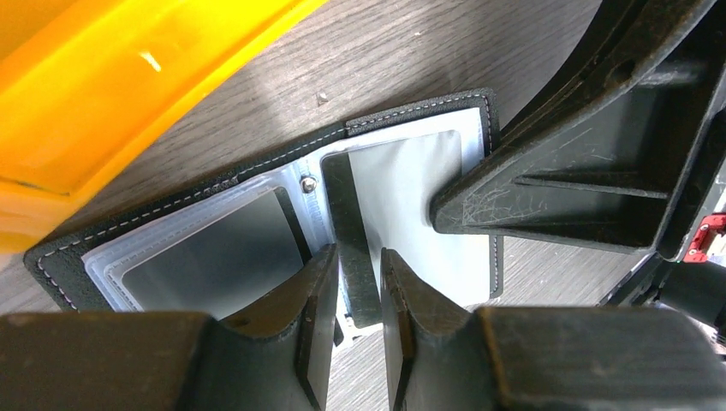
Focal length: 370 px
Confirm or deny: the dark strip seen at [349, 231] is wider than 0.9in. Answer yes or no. no
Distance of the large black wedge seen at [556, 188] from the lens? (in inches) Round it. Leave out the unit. 5
